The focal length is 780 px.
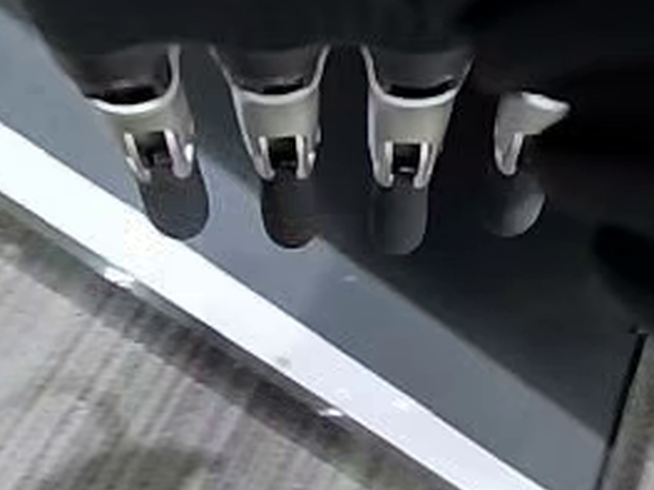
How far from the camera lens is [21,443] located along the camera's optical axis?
0.57 metres

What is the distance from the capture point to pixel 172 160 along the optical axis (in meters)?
0.17

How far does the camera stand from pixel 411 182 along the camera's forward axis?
0.558 ft

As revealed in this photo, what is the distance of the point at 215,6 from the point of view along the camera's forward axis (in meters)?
0.09

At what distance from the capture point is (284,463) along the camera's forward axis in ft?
2.08

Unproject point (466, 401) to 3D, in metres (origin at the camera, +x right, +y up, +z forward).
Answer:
(0.100, -0.112, 0.538)

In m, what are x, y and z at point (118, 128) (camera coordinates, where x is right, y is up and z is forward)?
(-0.039, 0.021, 0.152)

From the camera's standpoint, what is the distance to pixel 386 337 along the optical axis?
53.3 cm

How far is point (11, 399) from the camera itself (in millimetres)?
583

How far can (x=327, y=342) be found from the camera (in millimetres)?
516

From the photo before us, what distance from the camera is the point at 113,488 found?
583 millimetres
